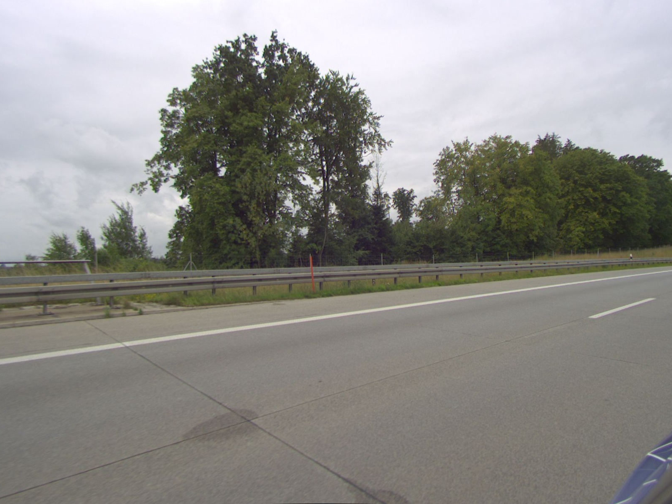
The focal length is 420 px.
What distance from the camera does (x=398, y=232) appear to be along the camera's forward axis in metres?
53.6

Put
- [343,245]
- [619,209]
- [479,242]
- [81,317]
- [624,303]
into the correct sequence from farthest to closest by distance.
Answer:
[619,209] > [479,242] > [343,245] > [624,303] > [81,317]

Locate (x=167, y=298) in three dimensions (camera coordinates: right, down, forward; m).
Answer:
(-4.48, 1.21, 11.00)

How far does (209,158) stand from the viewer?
3849cm

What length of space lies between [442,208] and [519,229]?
10919 mm

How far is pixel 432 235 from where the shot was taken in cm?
5410

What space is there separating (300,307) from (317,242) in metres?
32.7

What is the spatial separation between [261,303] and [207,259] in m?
24.9

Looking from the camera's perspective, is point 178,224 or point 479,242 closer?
point 178,224

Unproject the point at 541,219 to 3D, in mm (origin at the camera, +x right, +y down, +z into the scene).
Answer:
(27210, -4143, 56000)

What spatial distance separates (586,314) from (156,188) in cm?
3354

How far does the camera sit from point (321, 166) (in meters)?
42.4

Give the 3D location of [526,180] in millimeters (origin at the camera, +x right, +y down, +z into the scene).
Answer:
(30941, -11111, 68461)

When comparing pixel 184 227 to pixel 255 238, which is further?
pixel 184 227

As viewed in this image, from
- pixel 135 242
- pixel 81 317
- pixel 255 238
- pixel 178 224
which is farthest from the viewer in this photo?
pixel 135 242

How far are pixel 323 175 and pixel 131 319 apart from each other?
36618mm

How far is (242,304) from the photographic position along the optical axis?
1093cm

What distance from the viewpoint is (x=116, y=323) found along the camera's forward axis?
8119mm

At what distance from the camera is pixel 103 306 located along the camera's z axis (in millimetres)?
9852

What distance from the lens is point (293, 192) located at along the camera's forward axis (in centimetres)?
3479

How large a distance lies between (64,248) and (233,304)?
108 ft

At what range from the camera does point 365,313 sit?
31.3 feet
